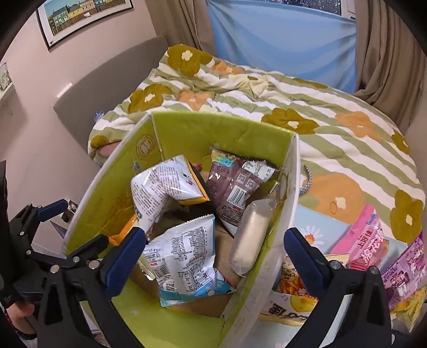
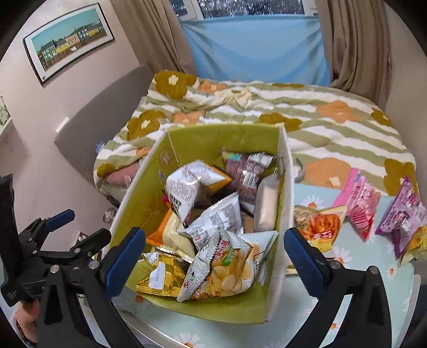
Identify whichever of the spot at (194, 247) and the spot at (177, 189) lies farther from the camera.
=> spot at (177, 189)
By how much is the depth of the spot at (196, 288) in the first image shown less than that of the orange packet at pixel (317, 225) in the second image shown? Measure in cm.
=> 2.7
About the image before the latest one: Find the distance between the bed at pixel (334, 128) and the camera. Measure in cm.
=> 53.9
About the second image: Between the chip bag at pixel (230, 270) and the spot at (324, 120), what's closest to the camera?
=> chip bag at pixel (230, 270)
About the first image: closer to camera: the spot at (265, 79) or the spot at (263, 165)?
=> spot at (263, 165)
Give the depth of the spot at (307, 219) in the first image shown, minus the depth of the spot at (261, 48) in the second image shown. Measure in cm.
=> -70.9
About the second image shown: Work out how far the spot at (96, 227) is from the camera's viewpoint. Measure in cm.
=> 100.7
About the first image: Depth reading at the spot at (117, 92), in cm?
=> 86.5
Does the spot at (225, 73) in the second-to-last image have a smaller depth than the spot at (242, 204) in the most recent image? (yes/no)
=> no
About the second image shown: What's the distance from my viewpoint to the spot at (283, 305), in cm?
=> 19.6
